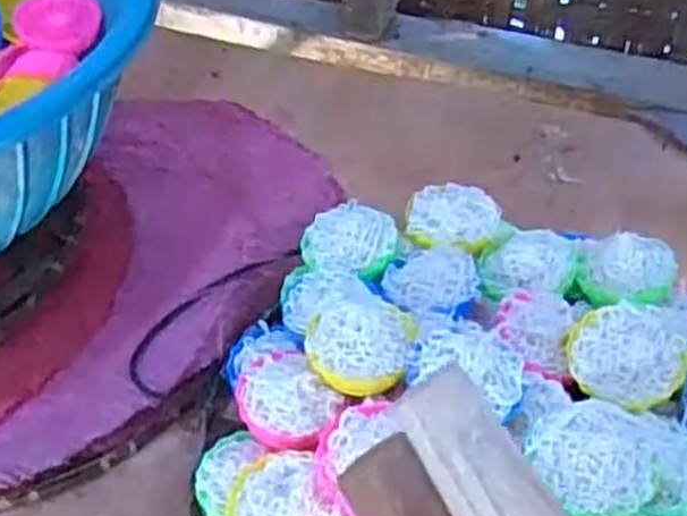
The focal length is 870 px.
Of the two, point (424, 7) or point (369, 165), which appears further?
point (424, 7)

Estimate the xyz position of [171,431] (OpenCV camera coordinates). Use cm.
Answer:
(-10.3, 10.4, 52.4)

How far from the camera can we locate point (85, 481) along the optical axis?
50.2 cm

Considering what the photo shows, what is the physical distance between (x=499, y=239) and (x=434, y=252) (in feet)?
0.14

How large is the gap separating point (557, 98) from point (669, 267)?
34.0 cm

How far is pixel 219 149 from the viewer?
0.70m

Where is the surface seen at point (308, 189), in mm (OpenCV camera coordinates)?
(-26, -52, 663)

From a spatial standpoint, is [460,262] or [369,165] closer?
[460,262]

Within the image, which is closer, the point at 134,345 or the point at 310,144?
the point at 134,345

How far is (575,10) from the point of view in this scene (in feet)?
2.91

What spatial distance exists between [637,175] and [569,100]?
163 mm

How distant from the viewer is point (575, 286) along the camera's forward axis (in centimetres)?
54.3

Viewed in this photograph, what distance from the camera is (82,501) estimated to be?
49.6 cm

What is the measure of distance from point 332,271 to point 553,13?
499 millimetres

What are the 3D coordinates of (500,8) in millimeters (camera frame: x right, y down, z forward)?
(166, -264, 914)

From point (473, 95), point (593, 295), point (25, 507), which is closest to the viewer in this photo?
point (25, 507)

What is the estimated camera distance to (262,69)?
82.6cm

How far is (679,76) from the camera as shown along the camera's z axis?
85.1cm

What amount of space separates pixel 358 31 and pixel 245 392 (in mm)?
526

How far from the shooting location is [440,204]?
1.879ft

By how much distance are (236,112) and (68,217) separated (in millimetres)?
182

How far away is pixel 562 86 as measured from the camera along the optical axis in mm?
844

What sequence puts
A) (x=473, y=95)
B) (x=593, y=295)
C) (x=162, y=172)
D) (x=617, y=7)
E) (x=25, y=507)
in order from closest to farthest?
(x=25, y=507), (x=593, y=295), (x=162, y=172), (x=473, y=95), (x=617, y=7)
